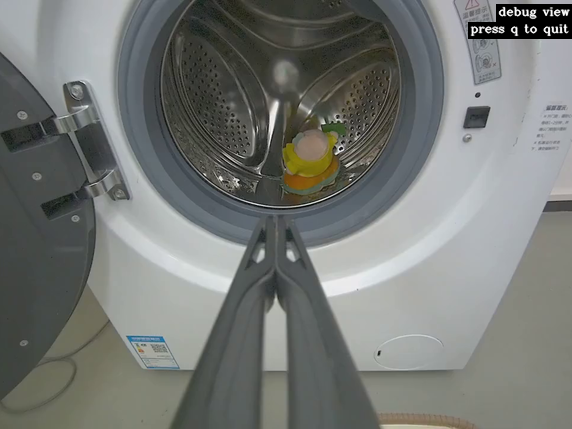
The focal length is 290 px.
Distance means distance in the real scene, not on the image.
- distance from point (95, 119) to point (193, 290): 10.2 inches.
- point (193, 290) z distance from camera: 17.1 inches.
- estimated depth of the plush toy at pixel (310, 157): 24.7 inches.
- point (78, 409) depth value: 21.5 inches.
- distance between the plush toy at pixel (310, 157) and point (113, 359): 24.2 inches.
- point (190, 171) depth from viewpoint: 16.9 inches.
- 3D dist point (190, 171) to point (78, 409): 20.6 inches.
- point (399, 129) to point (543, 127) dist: 5.4 inches.
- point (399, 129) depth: 13.2 inches.
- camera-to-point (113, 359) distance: 24.8 inches.
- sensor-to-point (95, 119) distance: 12.2 inches.
